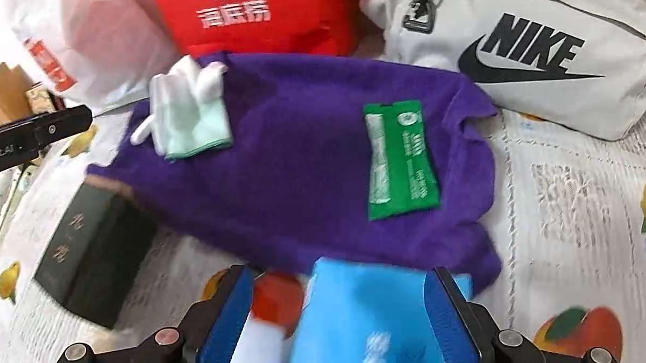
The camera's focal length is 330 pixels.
**Is this statement true or false: the beige Nike pouch is not to the left of the red cap near (278, 299)?**
True.

**Suppose the beige Nike pouch leans over sideways onto the green sachet near (399, 165). Which side of the beige Nike pouch should be propped, left or right, camera's view?**
Left.

**Were the red cap near (278, 299) swapped with the green sachet near (399, 165), would the red cap near (278, 299) move toward the right side of the frame?**
Yes.

**If fog creeps into the image from the bottom edge, which of the beige Nike pouch or the green sachet near (399, 165) is swallowed first?**
The green sachet.

